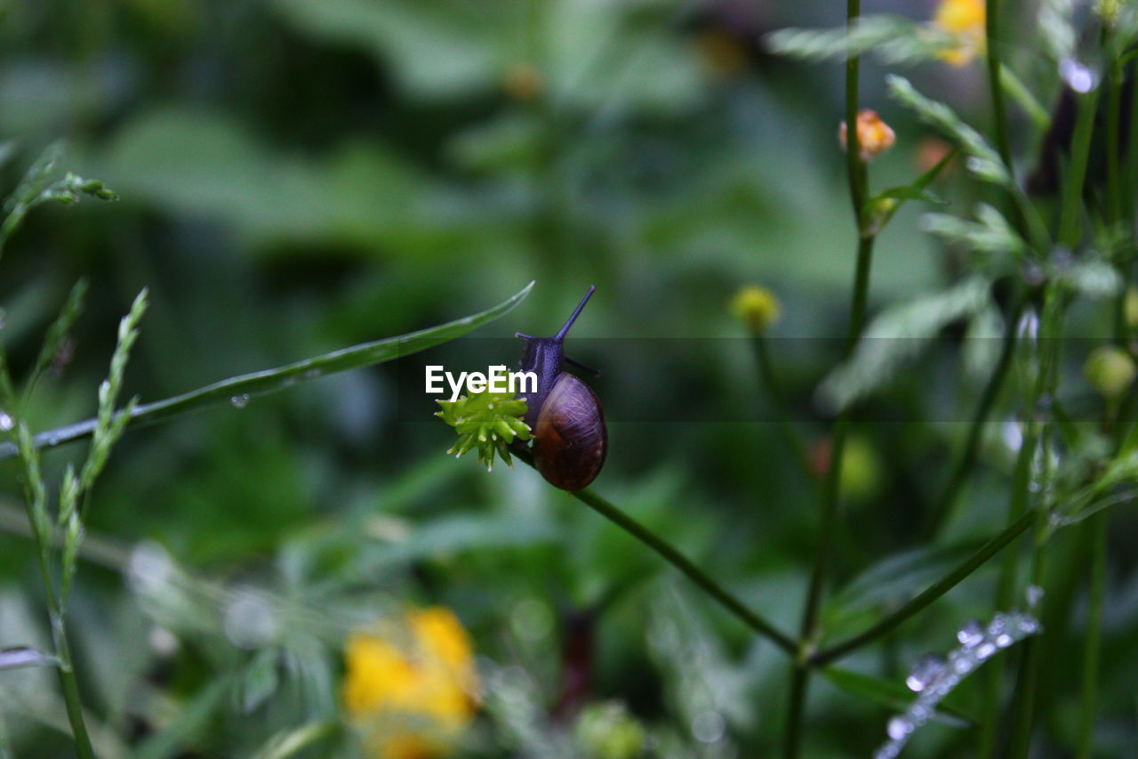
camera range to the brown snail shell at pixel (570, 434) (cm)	20.0
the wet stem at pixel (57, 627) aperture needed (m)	0.002
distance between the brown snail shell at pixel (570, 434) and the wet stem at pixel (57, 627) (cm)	7.7
